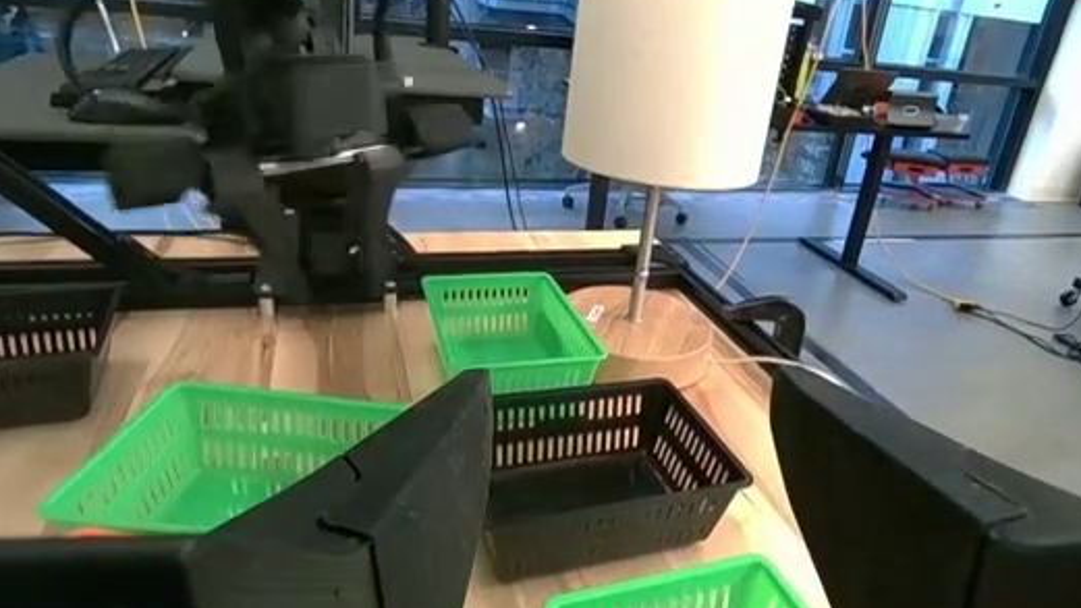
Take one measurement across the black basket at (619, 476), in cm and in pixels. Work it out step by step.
True span ~ 11.0 cm
Edge pixels: (597, 388), (627, 557)
Apparent span = sqrt((627 - 597)**2 + (557 - 388)**2) = 172 px
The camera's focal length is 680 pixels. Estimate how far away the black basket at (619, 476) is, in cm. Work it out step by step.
Depth = focal length * true span / apparent span = 680 * 11.0 / 172 = 43.5 cm
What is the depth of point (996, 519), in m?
0.060
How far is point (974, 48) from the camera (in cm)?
427.1
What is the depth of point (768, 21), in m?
0.446
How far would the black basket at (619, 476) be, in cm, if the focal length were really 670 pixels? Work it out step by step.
Depth = focal length * true span / apparent span = 670 * 11.0 / 172 = 42.8 cm
